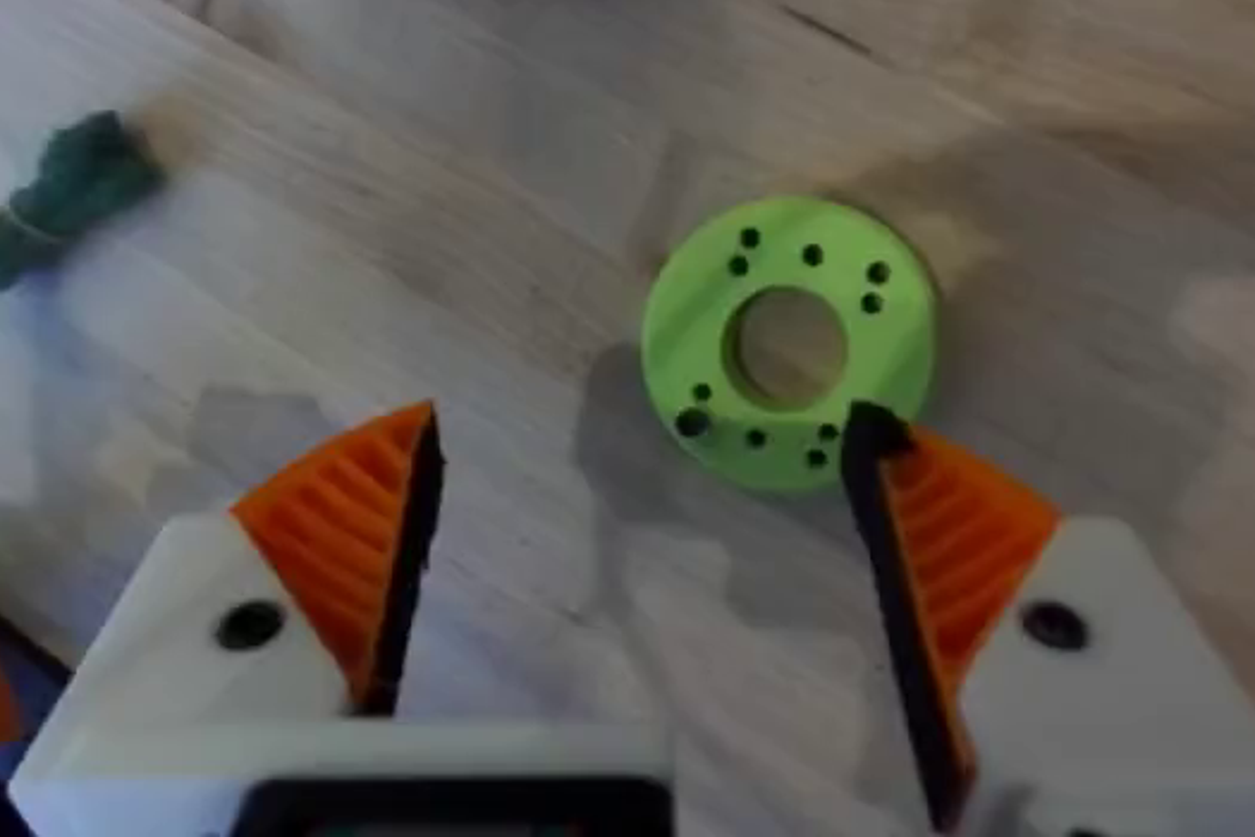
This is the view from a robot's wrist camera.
Prompt: The green disc near (799, 242) — how wide is it in reality, in meters?
Response: around 0.084 m

